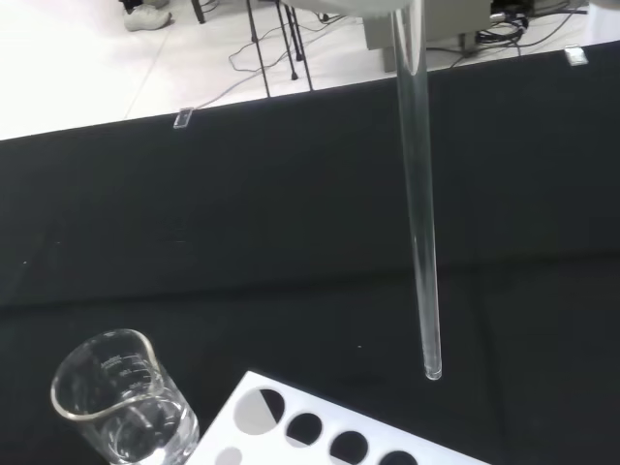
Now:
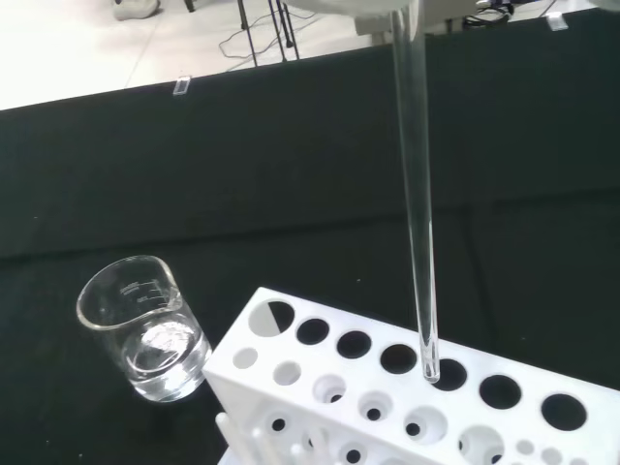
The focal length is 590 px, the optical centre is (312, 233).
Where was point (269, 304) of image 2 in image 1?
[259, 390]
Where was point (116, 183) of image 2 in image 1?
[110, 226]
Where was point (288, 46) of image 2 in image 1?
[298, 59]
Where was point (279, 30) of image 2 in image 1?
[289, 43]
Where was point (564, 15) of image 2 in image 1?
[584, 49]
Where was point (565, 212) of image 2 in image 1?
[583, 275]
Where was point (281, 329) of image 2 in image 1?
[271, 418]
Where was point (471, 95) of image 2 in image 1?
[482, 137]
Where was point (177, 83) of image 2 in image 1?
[178, 116]
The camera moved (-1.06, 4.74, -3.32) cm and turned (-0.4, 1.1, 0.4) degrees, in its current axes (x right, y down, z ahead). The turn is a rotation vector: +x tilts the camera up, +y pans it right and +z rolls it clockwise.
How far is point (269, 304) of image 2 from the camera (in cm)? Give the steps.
Match in image 1: (259, 390)
Lens distortion: small
Corrected for the turn = (259, 390) rotated by (0.4, -1.1, -0.4) degrees = (249, 386)
Disparity in y = 386 - 304 = 82 px
Pixels from centre = 386 - 233 = 153 px
Depth = (focal length * move down - pixels from centre * move ahead) / disparity = (590 * 4.74 - 153 * (-3.32)) / 82 = (2796.6 - (-507.96)) / 82 = 3304.56 / 82 = 40.3 cm
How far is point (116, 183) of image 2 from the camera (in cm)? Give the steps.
Match in image 1: (110, 226)
Lens distortion: small
Corrected for the turn = (110, 226) rotated by (0.4, -1.1, -0.4) degrees = (97, 223)
Disparity in y = 223 - 183 = 40 px
Pixels from centre = 223 - 233 = -10 px
Depth = (focal length * move down - pixels from centre * move ahead) / disparity = (590 * 4.74 - (-10) * (-3.32)) / 40 = (2796.6 - 33.2) / 40 = 2763.4 / 40 = 69.1 cm
